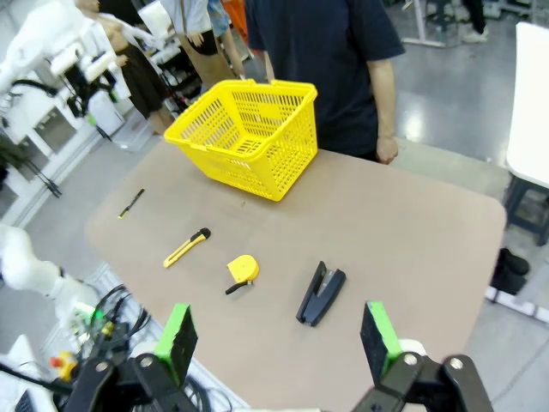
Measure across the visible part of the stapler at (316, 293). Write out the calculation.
Real size ≈ 5.2 cm
Edge pixels: (307, 289), (332, 302)
Size in pixels = √((332 − 307)² + (302 − 289)²) = 28 px
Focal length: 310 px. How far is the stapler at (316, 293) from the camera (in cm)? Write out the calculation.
Depth = focal length × real size / size in pixels = 310 × 5.2 / 28 = 57.6 cm
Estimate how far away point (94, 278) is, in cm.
103.3
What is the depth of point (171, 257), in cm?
74.8
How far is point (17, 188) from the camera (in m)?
3.14
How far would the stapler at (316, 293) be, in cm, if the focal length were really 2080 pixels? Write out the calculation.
Depth = focal length × real size / size in pixels = 2080 × 5.2 / 28 = 386.3 cm
